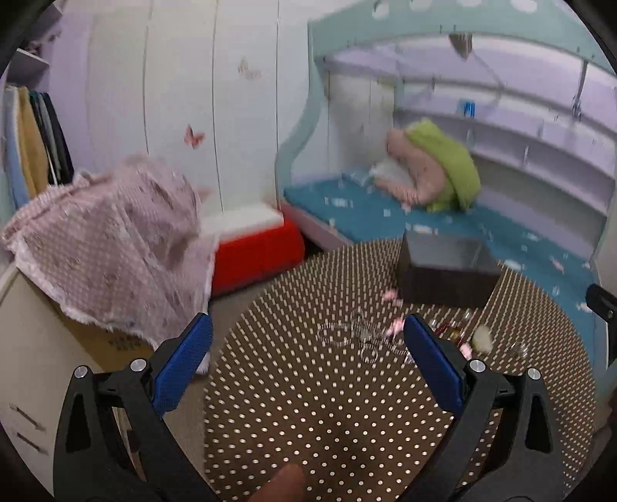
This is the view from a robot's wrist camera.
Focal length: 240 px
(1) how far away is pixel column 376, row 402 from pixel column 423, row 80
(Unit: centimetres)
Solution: 214.7 cm
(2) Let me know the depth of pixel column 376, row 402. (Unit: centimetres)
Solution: 18.9 cm
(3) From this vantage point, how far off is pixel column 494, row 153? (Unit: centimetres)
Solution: 115.2 cm
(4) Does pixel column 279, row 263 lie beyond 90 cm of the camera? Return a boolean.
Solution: true
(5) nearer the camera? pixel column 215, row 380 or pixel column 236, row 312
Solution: pixel column 215, row 380
